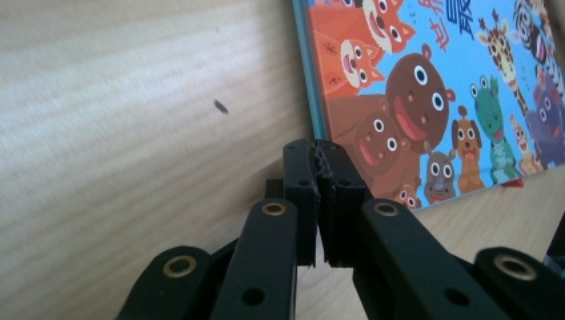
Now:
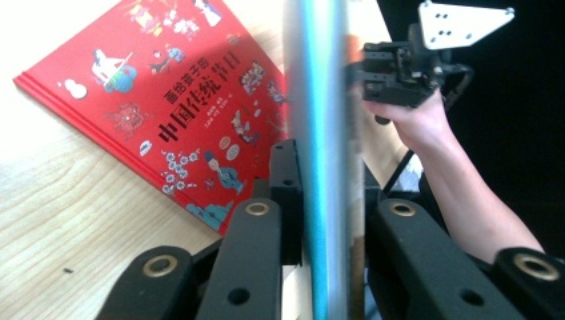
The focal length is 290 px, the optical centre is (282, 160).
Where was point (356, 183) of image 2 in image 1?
moved
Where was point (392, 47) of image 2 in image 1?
out of view
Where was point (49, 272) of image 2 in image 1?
[194, 97]
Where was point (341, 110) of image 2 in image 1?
moved
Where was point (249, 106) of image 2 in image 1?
out of view
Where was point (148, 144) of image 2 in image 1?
out of view
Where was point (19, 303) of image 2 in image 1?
[143, 132]
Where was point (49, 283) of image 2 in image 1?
[192, 116]
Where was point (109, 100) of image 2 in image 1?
out of view
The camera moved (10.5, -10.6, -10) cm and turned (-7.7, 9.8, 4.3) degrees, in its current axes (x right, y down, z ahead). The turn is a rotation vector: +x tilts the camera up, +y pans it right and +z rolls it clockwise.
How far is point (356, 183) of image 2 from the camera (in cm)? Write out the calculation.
In image 1: it moved, so can't triangulate
Estimated depth ~ 6.9 cm
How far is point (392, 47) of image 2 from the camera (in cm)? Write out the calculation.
In image 1: out of view, so can't triangulate
Estimated depth ~ 32.3 cm
